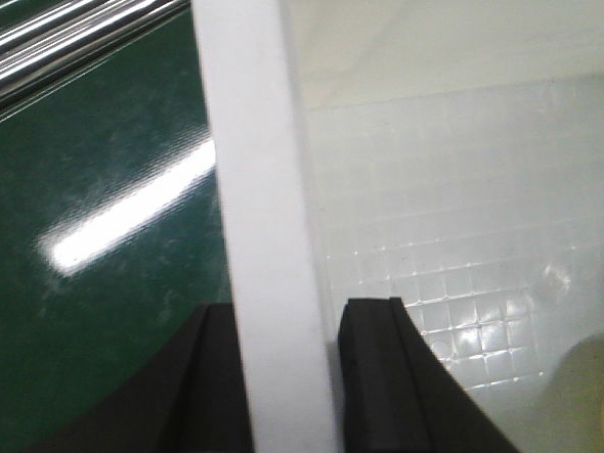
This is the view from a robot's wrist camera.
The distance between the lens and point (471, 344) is 30.7 cm.
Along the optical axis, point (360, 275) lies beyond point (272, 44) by 20.8 cm.
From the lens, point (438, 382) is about 8.5 cm away.
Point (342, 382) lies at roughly 9.3 cm from the camera.
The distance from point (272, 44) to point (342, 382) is 6.7 cm.
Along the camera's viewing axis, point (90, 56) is 49.1 cm out.
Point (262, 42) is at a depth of 10.1 cm.
